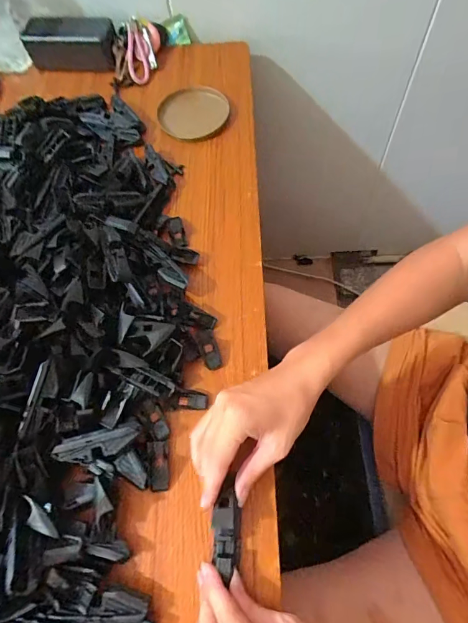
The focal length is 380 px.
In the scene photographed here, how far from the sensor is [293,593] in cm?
43.3

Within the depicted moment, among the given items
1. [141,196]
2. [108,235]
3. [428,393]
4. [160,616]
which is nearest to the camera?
[160,616]

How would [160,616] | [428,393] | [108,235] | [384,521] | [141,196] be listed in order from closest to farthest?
1. [160,616]
2. [108,235]
3. [141,196]
4. [428,393]
5. [384,521]

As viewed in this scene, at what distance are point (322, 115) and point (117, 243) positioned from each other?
2.188 feet

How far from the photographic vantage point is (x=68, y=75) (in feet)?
2.00

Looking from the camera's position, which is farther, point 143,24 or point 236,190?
point 143,24

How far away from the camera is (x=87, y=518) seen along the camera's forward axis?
0.32 metres

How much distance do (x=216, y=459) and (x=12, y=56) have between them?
2.352 feet

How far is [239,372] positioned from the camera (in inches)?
14.79

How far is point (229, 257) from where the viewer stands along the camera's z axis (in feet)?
1.44

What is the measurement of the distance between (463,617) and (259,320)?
38.1 centimetres

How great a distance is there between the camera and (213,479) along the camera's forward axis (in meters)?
0.30

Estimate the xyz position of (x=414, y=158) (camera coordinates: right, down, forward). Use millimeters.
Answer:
(392, -333, 833)

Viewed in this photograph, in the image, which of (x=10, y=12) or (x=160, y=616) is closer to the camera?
(x=160, y=616)

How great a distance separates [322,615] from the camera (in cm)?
41.6

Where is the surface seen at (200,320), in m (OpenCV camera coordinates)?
(-0.035, 0.009, 0.394)

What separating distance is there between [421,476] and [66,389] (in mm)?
437

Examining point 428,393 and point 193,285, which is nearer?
point 193,285

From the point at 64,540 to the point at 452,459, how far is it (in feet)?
1.32

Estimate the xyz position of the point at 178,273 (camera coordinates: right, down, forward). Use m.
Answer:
(-0.058, -0.040, 0.400)

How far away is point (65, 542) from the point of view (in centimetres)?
29.4

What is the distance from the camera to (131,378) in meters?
0.35

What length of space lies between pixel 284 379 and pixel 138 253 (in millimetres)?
216
